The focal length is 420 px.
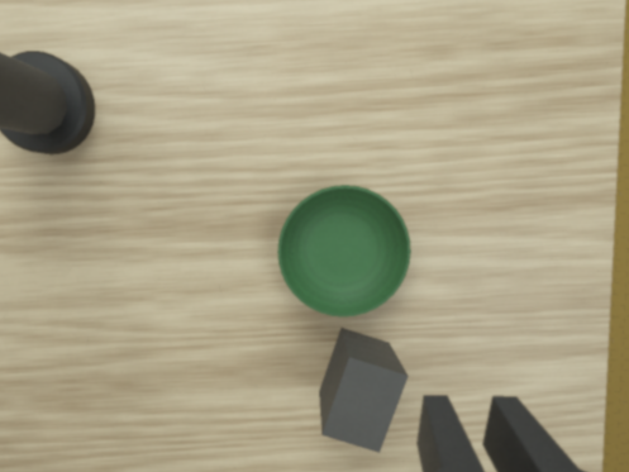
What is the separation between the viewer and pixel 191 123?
1.321ft

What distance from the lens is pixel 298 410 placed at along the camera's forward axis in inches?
17.02

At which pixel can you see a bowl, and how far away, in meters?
(344, 251), 0.413 meters

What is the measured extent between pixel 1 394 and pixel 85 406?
88 mm

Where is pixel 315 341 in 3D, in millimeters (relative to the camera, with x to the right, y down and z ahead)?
(1, 107, 426)

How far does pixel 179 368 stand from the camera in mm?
425

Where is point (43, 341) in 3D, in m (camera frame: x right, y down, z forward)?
(-0.278, 0.108, 0.419)

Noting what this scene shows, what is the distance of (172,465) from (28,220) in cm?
29.2

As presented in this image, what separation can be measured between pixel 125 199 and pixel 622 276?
1.242 metres

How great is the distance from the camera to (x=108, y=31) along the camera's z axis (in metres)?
0.393

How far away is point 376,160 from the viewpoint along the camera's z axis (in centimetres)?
41.0

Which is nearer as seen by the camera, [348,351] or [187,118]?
[348,351]

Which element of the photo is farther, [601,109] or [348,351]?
[601,109]

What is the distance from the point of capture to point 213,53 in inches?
15.64

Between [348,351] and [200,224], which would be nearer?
[348,351]

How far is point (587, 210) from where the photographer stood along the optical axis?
1.375 feet

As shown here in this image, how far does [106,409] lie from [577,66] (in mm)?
570

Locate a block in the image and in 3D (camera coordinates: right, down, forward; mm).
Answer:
(361, 390), at (39, 128, 347)

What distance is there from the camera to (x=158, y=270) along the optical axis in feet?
1.362
